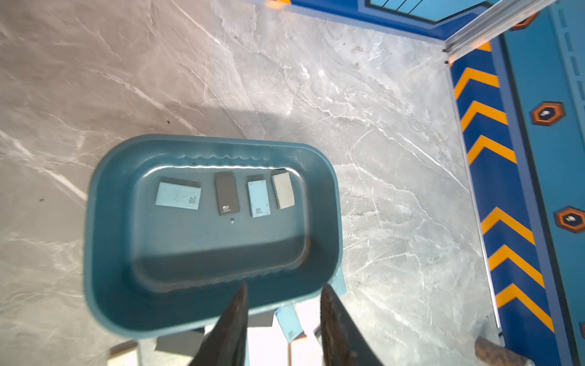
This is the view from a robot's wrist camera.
- With axes x right, y down, z forward, give the vector in m that goes from the camera to the pale blue rectangular rubber eraser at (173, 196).
= (-0.129, 0.018, 0.235)
